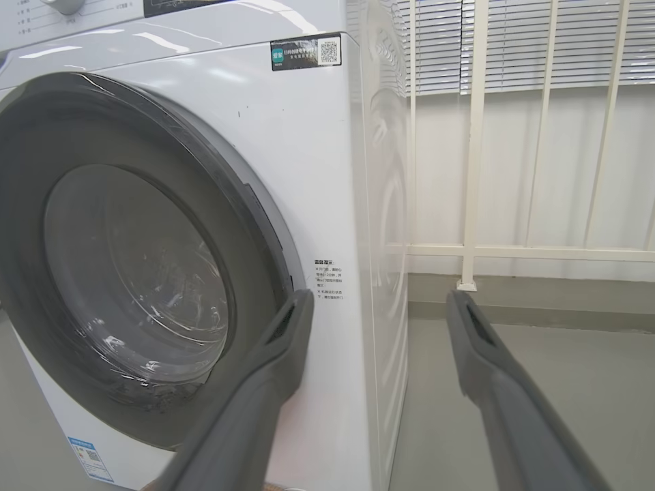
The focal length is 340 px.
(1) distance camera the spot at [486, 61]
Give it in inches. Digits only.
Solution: 41.8
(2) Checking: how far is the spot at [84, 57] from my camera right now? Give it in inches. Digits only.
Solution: 14.9
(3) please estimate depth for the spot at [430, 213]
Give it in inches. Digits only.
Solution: 51.8
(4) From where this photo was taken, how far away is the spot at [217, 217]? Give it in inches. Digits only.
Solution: 13.5
